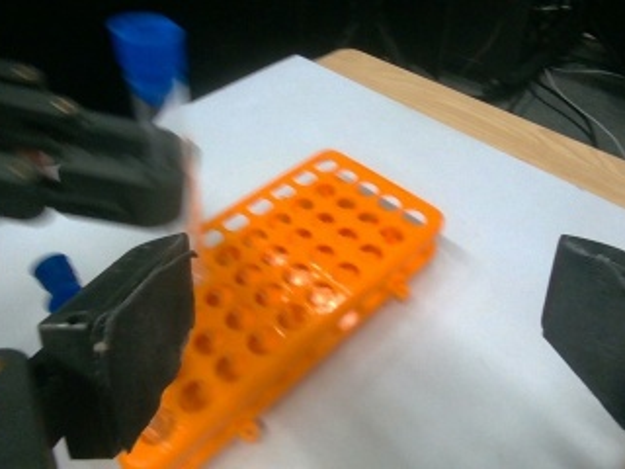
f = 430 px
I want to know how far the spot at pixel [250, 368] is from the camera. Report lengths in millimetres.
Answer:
about 231 millimetres
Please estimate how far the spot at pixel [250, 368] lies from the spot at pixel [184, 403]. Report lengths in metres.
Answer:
about 0.038 metres
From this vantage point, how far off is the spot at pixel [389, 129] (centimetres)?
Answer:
about 45.3 centimetres
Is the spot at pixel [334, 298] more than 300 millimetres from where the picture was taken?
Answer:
nope
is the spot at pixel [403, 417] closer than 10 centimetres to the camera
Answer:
nope
